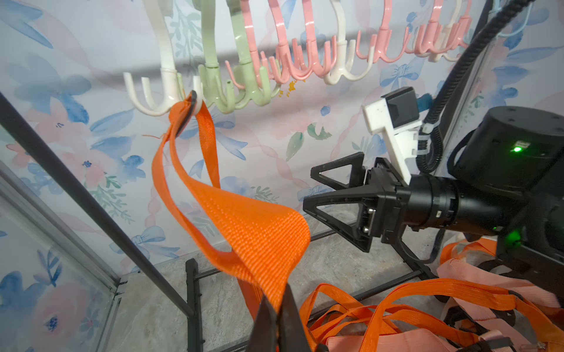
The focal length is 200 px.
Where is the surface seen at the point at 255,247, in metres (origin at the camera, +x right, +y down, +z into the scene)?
(-0.010, 0.027, 0.082)

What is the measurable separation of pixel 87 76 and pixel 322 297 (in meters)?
0.652

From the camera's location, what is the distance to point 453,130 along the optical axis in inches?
27.69

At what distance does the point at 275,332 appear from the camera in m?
0.065

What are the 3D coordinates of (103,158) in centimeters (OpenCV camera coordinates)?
(-38.1, -4.2, 43.1)

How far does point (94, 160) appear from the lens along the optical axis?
427 mm

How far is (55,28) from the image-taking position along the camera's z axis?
0.317 meters

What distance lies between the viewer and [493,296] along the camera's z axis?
13.02 inches

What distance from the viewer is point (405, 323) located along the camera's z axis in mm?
428

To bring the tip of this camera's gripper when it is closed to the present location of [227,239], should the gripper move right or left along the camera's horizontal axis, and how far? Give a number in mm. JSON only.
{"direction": "left", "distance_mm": 21}

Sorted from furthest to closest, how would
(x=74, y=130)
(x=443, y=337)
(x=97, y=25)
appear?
(x=74, y=130) → (x=443, y=337) → (x=97, y=25)

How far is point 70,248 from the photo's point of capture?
0.481 m

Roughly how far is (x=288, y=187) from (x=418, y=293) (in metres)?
0.402

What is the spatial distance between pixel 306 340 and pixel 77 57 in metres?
0.516

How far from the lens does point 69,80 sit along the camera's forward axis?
1.158ft

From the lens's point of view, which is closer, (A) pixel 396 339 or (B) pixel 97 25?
(B) pixel 97 25

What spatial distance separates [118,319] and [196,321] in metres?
0.214

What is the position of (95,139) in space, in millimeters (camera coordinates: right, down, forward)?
(-380, -77, 409)

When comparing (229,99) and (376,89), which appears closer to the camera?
(229,99)

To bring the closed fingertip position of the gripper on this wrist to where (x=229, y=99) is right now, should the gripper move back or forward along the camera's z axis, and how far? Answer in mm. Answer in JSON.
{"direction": "forward", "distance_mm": 129}

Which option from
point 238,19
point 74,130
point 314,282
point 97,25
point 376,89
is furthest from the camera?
point 376,89

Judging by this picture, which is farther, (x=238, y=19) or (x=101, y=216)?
(x=101, y=216)

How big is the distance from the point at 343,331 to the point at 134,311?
0.514m

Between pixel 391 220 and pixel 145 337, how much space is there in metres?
0.583

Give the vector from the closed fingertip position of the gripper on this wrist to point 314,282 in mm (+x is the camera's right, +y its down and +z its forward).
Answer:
(95, 204, 425)

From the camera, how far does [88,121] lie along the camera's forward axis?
39.1 cm

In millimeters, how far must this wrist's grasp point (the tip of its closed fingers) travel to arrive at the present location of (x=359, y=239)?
141
